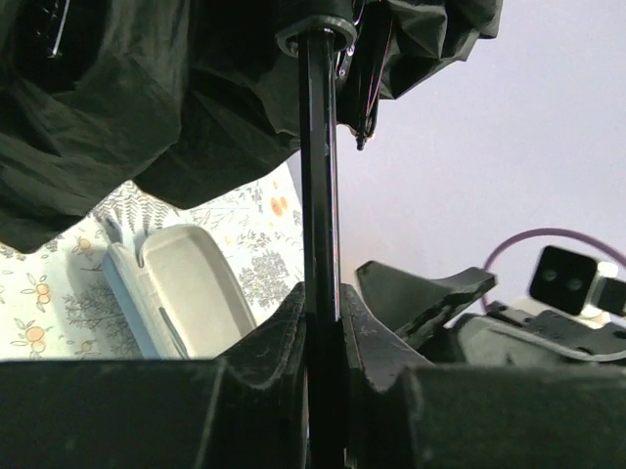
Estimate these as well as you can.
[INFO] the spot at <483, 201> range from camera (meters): 0.768
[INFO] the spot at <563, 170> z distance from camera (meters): 0.717
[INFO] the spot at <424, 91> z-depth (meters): 0.815
